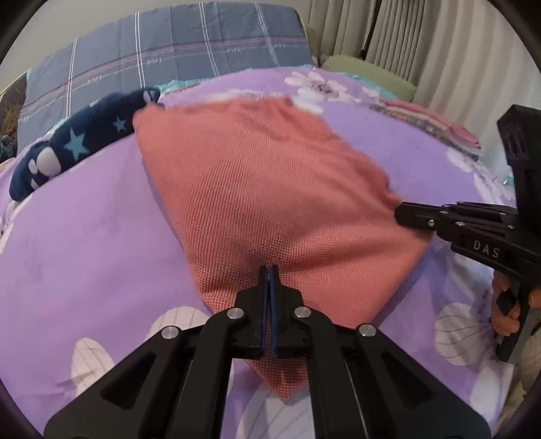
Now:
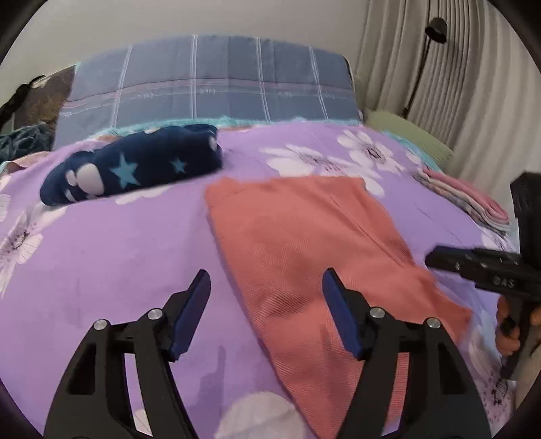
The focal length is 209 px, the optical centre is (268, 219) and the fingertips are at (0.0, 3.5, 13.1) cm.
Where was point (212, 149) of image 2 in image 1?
[145, 101]
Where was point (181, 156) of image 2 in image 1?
[120, 115]
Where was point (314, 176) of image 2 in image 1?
[238, 100]
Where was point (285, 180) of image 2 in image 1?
[208, 104]
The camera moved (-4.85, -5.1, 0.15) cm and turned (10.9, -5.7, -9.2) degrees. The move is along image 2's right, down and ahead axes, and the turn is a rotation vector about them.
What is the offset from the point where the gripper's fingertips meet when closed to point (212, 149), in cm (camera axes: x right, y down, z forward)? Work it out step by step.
Same point in image 1: (145, 101)
Lens distortion: too large to triangulate
Depth by eye ~ 28.5 cm
Right of the camera ~ -8.2 cm
Down from the camera ~ -10.3 cm
Offset = (right, down, depth) - fingertips = (-8.2, -10.3, 28.5) - (0.0, 3.5, 13.1) = (-8.2, -13.8, 15.4) cm
Is that point where the fingertips would close? no
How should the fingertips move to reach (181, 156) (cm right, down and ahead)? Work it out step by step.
Same point in image 1: (120, 115)
Lens distortion: too large to triangulate
Depth by eye ~ 27.7 cm
Right of the camera ~ -12.8 cm
Down from the camera ~ -9.2 cm
Offset = (right, down, depth) - fingertips = (-12.8, -9.2, 27.7) - (0.0, 3.5, 13.1) = (-12.8, -12.7, 14.6) cm
Is that point where the fingertips would close? no
